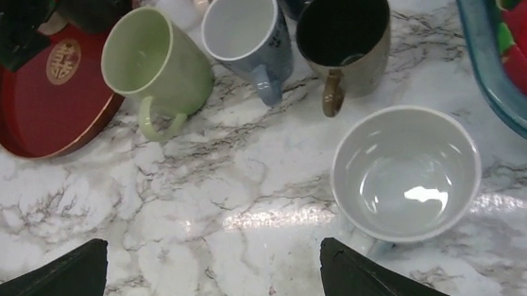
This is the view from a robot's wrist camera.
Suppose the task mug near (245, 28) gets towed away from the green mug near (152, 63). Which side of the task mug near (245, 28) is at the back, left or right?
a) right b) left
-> b
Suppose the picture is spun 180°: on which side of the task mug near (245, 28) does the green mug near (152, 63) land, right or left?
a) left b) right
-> b
